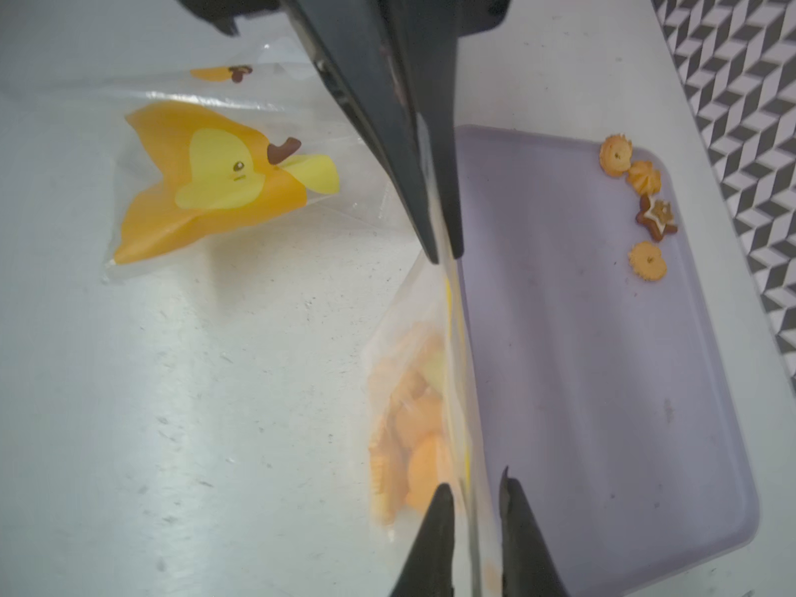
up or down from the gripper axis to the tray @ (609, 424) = Down.
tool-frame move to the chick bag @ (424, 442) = Left: 1.8 centimeters, down: 10.1 centimeters, forward: 11.2 centimeters.
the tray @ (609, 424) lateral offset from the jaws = Right: 14.8 centimeters.
